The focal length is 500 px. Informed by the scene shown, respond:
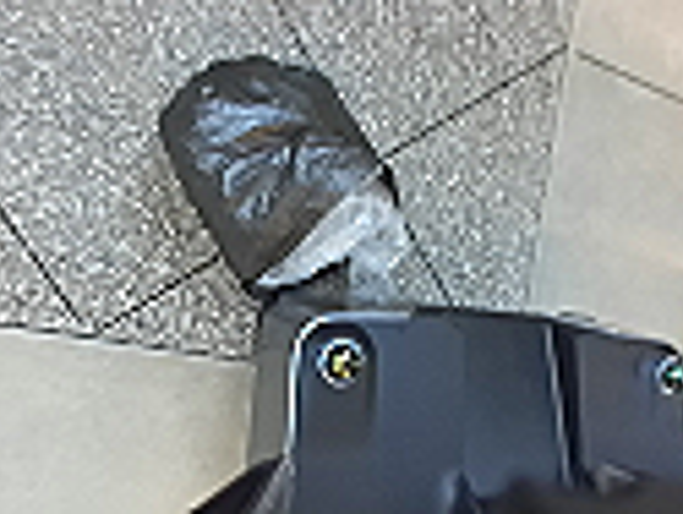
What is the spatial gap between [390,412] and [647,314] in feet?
2.891

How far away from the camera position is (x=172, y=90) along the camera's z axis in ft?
2.670

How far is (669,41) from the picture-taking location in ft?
3.846

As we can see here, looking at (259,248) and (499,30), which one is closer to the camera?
(259,248)

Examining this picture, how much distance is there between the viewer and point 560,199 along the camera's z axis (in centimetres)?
106.4

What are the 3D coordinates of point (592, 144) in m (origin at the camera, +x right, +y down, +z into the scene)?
(0.568, -0.254, 1.099)

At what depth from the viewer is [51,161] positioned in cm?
75.9

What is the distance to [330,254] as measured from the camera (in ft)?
2.309

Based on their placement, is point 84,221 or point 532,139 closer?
point 84,221

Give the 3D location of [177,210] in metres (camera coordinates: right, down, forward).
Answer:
(-0.267, -0.076, 0.819)

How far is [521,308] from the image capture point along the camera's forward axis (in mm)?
1033

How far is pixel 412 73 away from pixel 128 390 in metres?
0.757

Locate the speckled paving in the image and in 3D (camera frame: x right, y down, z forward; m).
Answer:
[24, 177], at (-0.467, -0.117, 0.749)

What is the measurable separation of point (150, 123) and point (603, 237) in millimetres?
964

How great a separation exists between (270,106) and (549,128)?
2.141 feet

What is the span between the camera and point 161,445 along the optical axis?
82.4 centimetres

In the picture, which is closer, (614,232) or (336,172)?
(336,172)

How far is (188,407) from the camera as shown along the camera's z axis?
2.741ft
